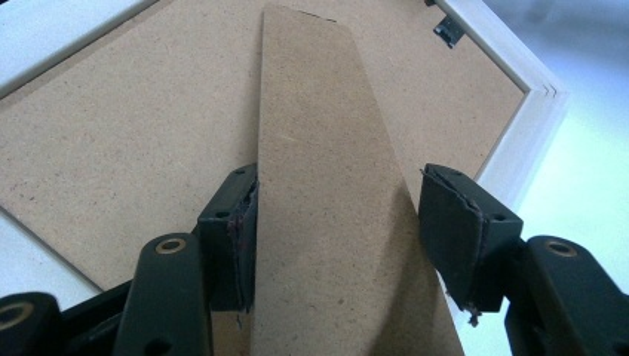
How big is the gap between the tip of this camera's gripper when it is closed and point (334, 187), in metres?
0.01

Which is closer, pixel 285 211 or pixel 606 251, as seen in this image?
pixel 285 211

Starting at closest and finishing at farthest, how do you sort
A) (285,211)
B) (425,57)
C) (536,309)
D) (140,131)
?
(536,309)
(285,211)
(140,131)
(425,57)

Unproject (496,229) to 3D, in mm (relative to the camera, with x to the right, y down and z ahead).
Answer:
(39, 11, 69)

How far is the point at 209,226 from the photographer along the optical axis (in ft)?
0.23

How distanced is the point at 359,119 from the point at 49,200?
129mm

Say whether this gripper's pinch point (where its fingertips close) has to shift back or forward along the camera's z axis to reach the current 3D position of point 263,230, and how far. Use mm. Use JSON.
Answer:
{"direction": "back", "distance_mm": 27}

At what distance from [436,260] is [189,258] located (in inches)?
2.46

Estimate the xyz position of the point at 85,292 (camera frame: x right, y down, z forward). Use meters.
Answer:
(-0.073, 0.037, 0.102)

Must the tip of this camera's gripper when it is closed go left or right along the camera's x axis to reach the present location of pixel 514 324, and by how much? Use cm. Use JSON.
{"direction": "right", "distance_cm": 3.1}

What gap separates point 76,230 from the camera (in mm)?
125

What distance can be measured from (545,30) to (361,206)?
247 mm

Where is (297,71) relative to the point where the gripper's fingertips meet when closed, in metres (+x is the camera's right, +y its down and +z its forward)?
(-0.018, -0.053, 0.030)

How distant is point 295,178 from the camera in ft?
0.32

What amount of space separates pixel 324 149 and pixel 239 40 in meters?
0.09

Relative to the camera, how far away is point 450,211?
0.265ft

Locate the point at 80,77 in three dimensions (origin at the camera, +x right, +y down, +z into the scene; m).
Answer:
(-0.110, -0.047, 0.151)

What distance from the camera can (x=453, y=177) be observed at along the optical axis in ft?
0.29

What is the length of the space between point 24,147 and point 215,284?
0.400ft

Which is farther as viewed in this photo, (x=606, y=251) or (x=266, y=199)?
(x=606, y=251)

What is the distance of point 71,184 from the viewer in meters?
0.13

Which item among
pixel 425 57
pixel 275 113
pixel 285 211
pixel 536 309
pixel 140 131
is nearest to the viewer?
pixel 536 309

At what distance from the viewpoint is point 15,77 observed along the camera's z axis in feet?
0.46

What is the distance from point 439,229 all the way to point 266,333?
2.00 inches

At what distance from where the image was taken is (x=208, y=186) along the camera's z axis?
0.429 feet

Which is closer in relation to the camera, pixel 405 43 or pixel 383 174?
pixel 383 174

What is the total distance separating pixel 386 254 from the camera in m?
0.09
